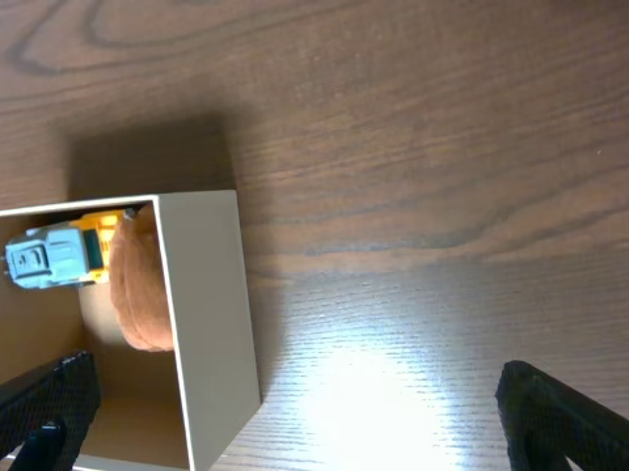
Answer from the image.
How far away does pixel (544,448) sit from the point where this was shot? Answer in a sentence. From the lens, pixel (544,448) is about 8.4 cm away.
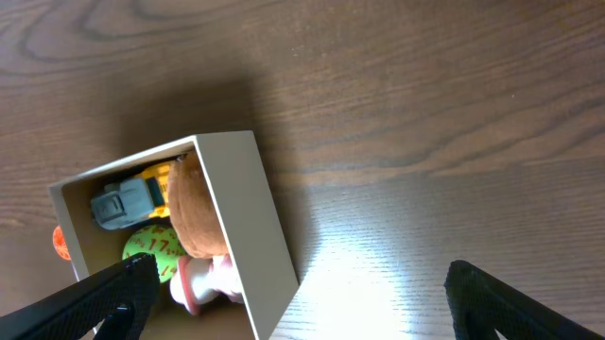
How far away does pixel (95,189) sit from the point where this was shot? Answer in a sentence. From the lens, pixel (95,189) is about 34.1 cm away.
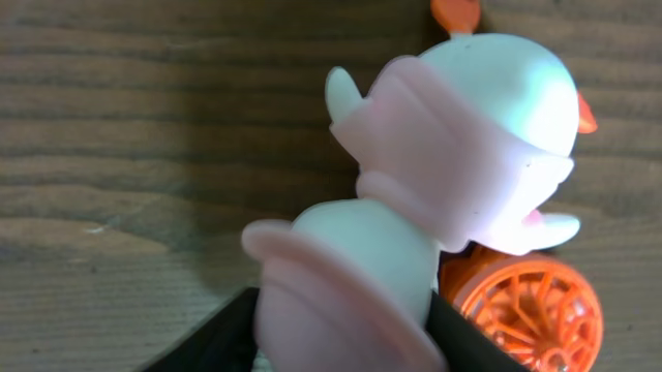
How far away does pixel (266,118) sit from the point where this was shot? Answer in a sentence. From the lens, pixel (266,118) is about 11.6 cm away.
